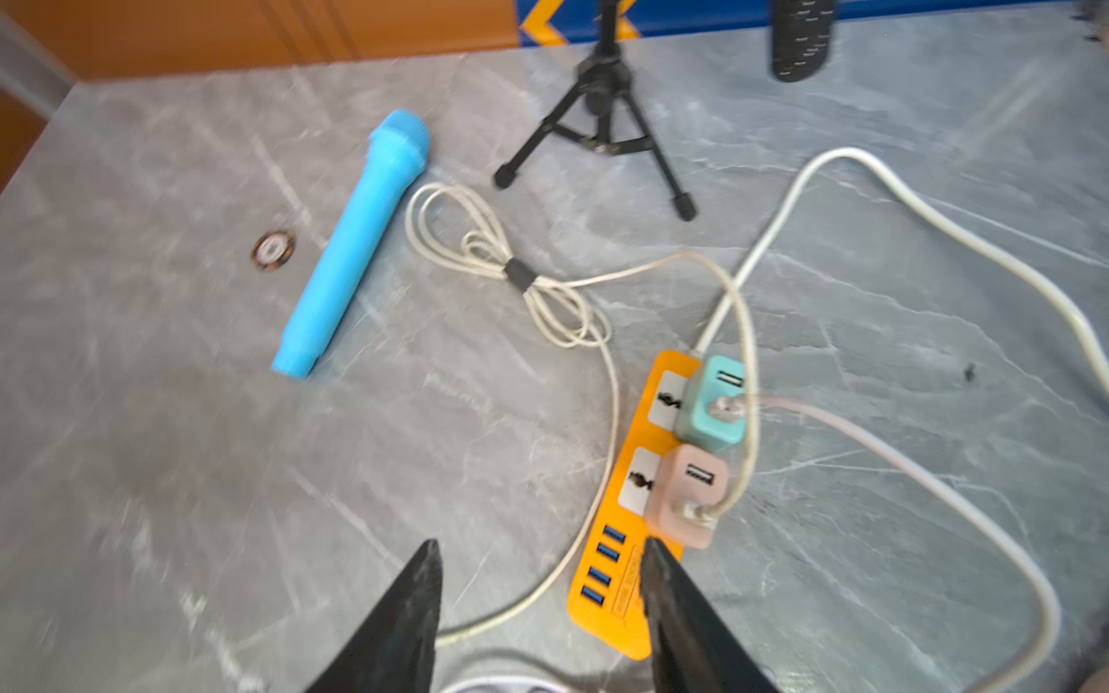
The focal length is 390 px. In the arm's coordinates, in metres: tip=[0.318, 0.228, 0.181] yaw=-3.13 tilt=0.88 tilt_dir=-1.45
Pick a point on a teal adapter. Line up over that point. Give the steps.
Teal adapter: pixel (710, 424)
Spot straight below the gripper: (577, 534)
Error right in the image ~ 0.071 m
Error up in the image ~ 0.048 m
Image right, in the arm's axes = (cos(yaw), sin(yaw)) = (cos(-3.13), sin(-3.13)) = (-1.000, -0.012)
Image up, in the arm's axes = (-sin(yaw), cos(yaw)) = (0.012, -1.000)
Move = error right * image right + error up * image up = 0.071 * (-1.000, -0.012) + 0.048 * (0.012, -1.000) = (-0.070, -0.049) m
Goal = tip + move = (0.318, 0.228) + (-0.070, -0.049) = (0.248, 0.179) m
Distance to move = sqrt((-0.070)**2 + (-0.049)**2) = 0.085 m
Already lined up (within 0.02 m)? 0.085 >= 0.02, so no
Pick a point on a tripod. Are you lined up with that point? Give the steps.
Tripod: pixel (602, 82)
Spot straight below the gripper: (577, 534)
Error right in the image ~ 0.029 m
Error up in the image ~ 0.270 m
Image right, in the arm's axes = (cos(yaw), sin(yaw)) = (cos(-3.13), sin(-3.13)) = (-1.000, -0.012)
Image up, in the arm's axes = (-sin(yaw), cos(yaw)) = (0.012, -1.000)
Move = error right * image right + error up * image up = 0.029 * (-1.000, -0.012) + 0.270 * (0.012, -1.000) = (-0.026, -0.270) m
Goal = tip + move = (0.318, 0.228) + (-0.026, -0.270) = (0.292, -0.042) m
Distance to move = sqrt((-0.026)**2 + (-0.270)**2) = 0.271 m
Lined up (within 0.02 m)? 0.271 >= 0.02, so no
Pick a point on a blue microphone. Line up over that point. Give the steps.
Blue microphone: pixel (398, 140)
Spot straight below the gripper: (577, 534)
Error right in the image ~ -0.143 m
Error up in the image ~ 0.284 m
Image right, in the arm's axes = (cos(yaw), sin(yaw)) = (cos(-3.13), sin(-3.13)) = (-1.000, -0.012)
Image up, in the arm's axes = (-sin(yaw), cos(yaw)) = (0.012, -1.000)
Move = error right * image right + error up * image up = -0.143 * (-1.000, -0.012) + 0.284 * (0.012, -1.000) = (0.146, -0.282) m
Goal = tip + move = (0.318, 0.228) + (0.146, -0.282) = (0.464, -0.054) m
Distance to move = sqrt(0.146**2 + (-0.282)**2) = 0.318 m
Already lined up (within 0.02 m)? 0.318 >= 0.02, so no
